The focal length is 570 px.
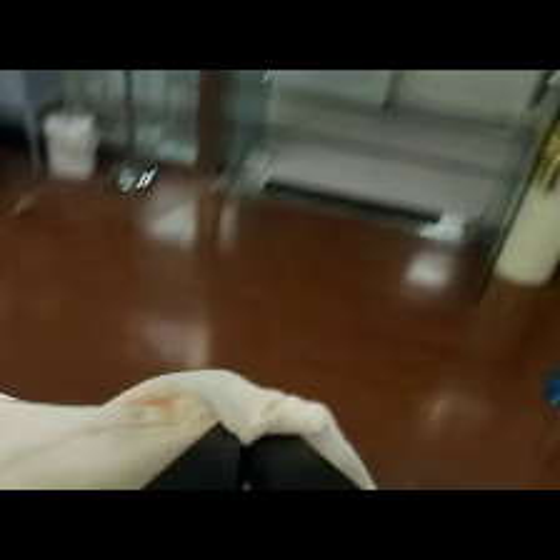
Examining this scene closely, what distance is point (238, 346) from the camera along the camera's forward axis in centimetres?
103.7

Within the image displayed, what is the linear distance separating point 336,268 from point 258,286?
7.36 inches

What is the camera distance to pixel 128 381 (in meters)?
0.958

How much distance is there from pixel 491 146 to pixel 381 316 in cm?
70.0

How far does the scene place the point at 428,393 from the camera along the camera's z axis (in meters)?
0.976

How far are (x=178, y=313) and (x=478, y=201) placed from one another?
879 millimetres

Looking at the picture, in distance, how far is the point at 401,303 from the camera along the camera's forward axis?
3.831ft

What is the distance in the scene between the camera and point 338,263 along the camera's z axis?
126.4 cm

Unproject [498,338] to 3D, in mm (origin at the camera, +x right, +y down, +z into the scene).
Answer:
(493, 53, 1107)

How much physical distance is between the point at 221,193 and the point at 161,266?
1.128ft

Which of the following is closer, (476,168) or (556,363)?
(556,363)

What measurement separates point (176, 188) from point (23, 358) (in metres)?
0.660

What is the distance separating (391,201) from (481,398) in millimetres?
662

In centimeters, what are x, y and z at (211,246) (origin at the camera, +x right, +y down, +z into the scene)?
(-7.1, -14.5, 128.2)

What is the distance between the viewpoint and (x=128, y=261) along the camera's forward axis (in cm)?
122.1

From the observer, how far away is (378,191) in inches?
59.30

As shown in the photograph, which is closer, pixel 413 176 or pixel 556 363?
pixel 556 363

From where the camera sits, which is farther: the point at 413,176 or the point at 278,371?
the point at 413,176

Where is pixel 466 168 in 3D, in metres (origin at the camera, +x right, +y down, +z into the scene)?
(0.607, -0.388, 1.562)

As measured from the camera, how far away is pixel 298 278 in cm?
120.8

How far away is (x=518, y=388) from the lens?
39.42 inches
